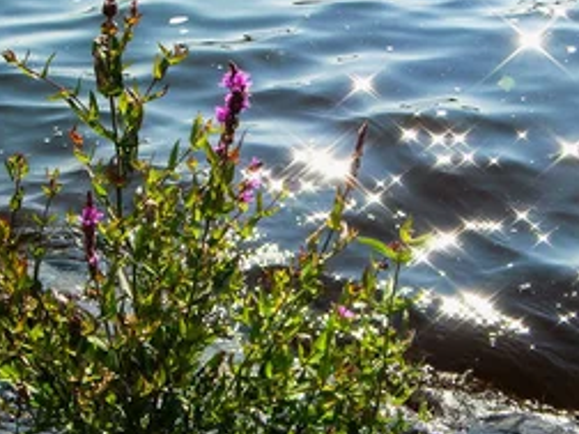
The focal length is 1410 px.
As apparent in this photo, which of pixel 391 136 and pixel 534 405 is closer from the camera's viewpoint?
pixel 534 405

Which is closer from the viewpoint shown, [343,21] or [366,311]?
[366,311]

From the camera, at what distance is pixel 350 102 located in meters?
8.96

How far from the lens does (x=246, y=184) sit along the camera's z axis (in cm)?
406

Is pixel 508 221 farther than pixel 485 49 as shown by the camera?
No

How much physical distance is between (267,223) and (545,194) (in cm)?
166

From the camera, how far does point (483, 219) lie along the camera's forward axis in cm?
785

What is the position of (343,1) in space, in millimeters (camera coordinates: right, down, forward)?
(401, -1594, 10518)

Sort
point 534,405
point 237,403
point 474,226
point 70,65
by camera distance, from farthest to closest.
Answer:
point 70,65 > point 474,226 > point 534,405 > point 237,403

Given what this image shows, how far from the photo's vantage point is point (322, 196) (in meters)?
7.94

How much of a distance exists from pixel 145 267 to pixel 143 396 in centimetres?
38

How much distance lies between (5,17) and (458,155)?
351cm

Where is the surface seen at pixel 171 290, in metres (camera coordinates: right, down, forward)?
(-0.34, 0.21, 4.11)

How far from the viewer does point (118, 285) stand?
4.35m

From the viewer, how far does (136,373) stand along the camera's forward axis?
4.14 meters

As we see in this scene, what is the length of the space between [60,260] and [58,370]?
268cm

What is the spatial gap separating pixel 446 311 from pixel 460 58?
316cm

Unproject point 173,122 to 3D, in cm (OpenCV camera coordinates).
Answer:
(-70, -57, 856)

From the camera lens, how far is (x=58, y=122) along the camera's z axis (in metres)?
8.55

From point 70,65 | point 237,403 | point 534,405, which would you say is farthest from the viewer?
point 70,65

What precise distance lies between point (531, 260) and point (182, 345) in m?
3.69

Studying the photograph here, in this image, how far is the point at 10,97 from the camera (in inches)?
347

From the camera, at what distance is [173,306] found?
13.4 ft
